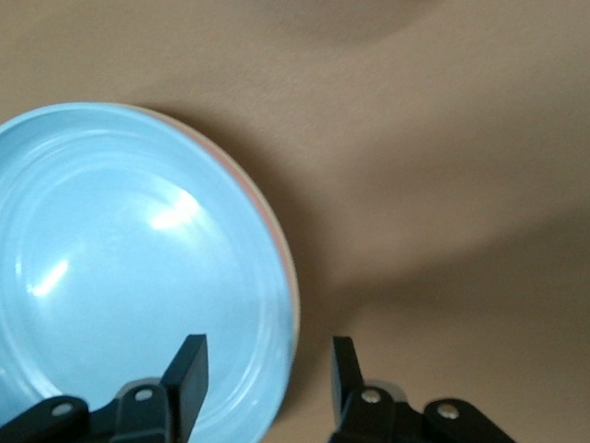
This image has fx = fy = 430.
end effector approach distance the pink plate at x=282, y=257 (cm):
2.9
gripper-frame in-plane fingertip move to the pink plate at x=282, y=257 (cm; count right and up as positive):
0.3, 3.3
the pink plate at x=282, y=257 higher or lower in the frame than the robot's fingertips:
higher
